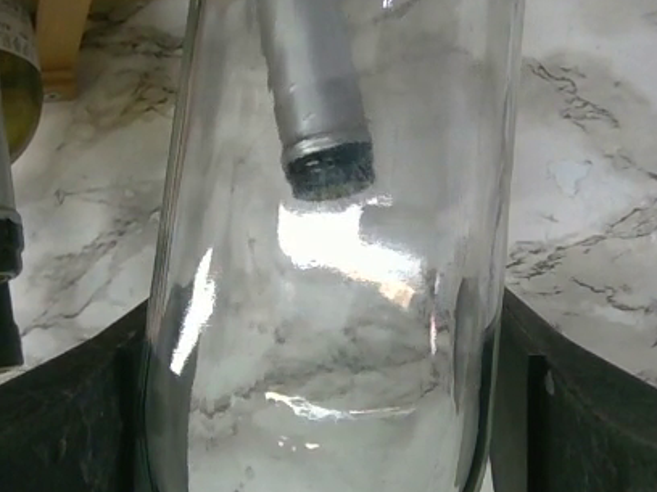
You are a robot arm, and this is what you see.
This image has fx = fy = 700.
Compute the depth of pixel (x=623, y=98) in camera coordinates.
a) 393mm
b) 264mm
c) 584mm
b
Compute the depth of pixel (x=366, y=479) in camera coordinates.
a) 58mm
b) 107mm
b
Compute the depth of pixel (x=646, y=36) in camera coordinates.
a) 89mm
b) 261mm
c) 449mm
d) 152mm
b
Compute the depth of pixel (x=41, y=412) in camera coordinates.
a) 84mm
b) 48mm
a
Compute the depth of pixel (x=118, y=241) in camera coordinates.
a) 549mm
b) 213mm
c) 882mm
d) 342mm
d
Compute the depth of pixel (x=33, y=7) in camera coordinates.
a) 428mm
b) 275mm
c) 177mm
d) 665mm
b
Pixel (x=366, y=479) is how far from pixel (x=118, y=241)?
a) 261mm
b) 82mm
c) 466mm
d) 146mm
a
